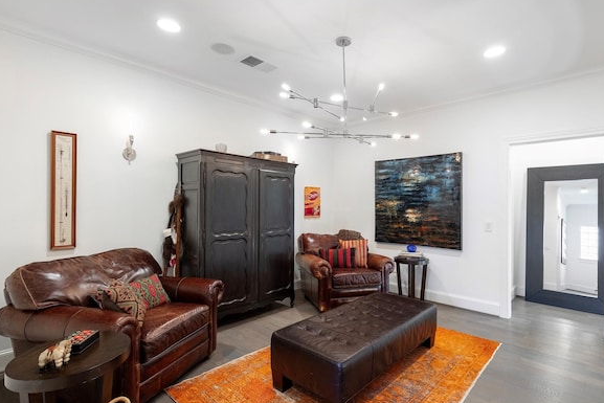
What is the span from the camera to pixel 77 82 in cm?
302

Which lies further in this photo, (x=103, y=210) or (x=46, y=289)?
(x=103, y=210)

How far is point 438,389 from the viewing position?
232 centimetres

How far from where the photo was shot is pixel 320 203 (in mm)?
5487

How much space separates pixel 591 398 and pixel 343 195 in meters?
3.97

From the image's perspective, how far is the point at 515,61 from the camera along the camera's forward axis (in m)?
3.08

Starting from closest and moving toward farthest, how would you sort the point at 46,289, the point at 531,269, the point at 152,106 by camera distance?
the point at 46,289 < the point at 152,106 < the point at 531,269

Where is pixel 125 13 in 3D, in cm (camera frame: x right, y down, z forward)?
(-140, -150, 251)

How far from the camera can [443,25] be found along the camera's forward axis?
8.25 feet

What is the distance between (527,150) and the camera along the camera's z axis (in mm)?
4504

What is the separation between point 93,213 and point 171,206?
0.74 metres

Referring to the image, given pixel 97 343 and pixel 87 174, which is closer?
pixel 97 343

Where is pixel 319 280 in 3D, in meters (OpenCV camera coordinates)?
(0.23, 0.99, 3.90)

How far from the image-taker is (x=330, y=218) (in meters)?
5.68

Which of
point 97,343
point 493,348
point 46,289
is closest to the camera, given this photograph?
point 97,343

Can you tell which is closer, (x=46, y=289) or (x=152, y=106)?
(x=46, y=289)

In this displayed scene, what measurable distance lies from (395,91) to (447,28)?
4.59 feet

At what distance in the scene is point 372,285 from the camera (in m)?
3.97

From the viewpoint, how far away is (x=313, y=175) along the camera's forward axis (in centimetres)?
537

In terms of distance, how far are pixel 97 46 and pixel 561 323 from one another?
5864mm

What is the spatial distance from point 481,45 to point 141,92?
3.47 meters

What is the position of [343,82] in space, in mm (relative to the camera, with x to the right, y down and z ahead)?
(493, -1390, 3594)

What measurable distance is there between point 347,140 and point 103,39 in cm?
373
